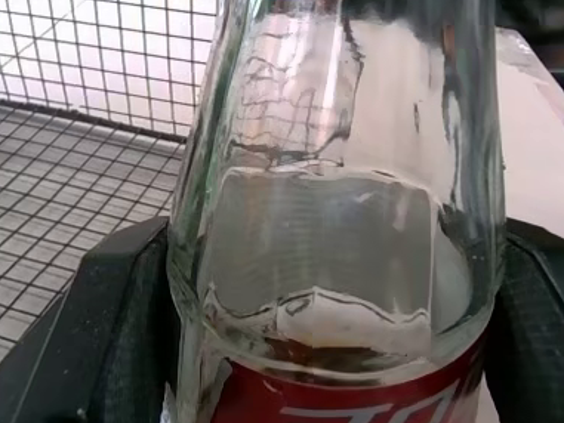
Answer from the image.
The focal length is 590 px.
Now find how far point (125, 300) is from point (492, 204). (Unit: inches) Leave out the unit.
1.8

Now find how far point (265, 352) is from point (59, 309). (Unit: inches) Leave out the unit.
1.0

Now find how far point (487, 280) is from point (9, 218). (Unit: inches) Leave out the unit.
9.1

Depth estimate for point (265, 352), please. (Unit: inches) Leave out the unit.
2.7

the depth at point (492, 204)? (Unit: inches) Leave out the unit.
2.9

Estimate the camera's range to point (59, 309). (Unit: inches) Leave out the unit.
2.8

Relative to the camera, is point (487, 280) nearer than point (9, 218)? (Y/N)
Y

